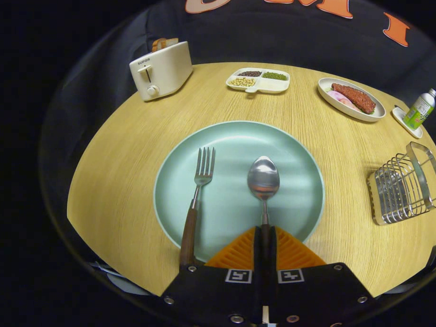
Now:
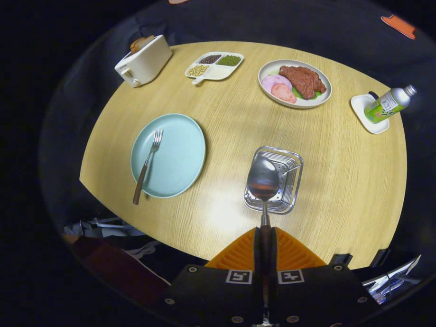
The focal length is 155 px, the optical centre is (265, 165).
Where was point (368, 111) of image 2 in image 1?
[408, 119]
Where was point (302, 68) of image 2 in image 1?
[347, 86]
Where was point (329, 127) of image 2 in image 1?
[395, 137]
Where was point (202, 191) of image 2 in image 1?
[320, 236]
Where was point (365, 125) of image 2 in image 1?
[410, 131]
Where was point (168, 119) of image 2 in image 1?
[226, 131]
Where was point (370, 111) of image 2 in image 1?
[410, 119]
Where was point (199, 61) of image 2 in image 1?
[238, 74]
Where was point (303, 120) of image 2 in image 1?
[377, 133]
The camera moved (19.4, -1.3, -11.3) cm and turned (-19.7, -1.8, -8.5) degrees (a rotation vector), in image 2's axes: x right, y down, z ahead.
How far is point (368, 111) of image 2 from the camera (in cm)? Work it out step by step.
Same point in image 1: (408, 119)
Lens distortion: too large to triangulate
Depth by eye ≈ 35.0 cm
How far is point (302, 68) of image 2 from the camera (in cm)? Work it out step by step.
Same point in image 1: (347, 86)
Lens distortion: too large to triangulate
Depth by eye ≈ 35.9 cm
